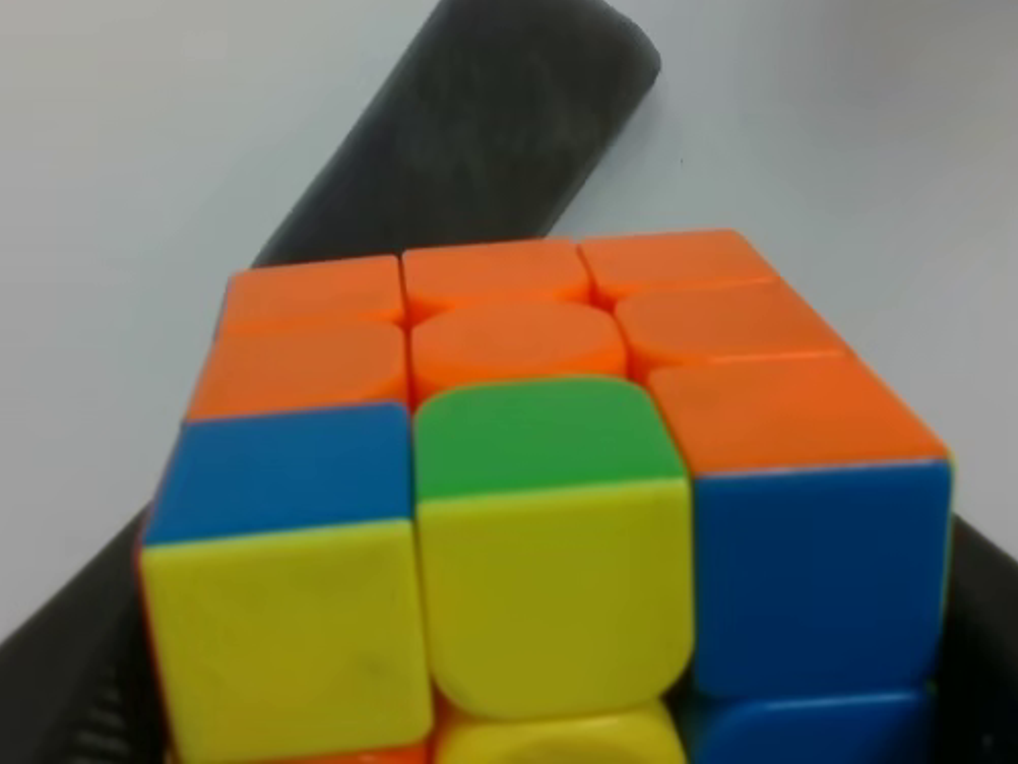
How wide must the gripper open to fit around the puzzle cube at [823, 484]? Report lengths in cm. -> 1.7 centimetres
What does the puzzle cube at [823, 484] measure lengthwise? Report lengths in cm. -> 2.5 centimetres
